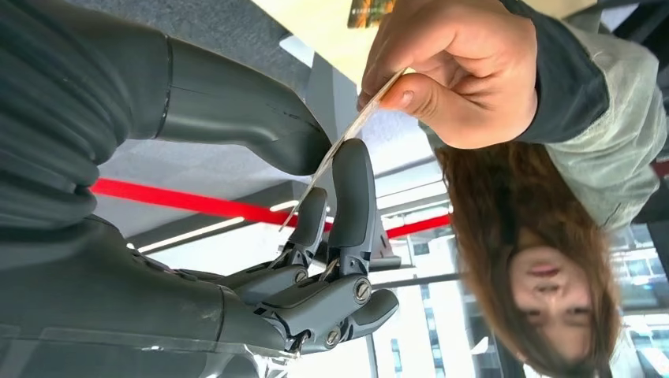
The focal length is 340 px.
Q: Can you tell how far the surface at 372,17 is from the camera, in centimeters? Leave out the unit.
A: 40
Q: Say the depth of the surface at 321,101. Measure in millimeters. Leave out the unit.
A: 1287
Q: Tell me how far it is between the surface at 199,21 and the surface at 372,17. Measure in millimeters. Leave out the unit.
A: 1139
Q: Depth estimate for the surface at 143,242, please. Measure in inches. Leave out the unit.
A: 146
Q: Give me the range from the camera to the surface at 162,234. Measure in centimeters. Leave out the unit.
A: 358
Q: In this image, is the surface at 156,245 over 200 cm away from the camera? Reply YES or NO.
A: YES
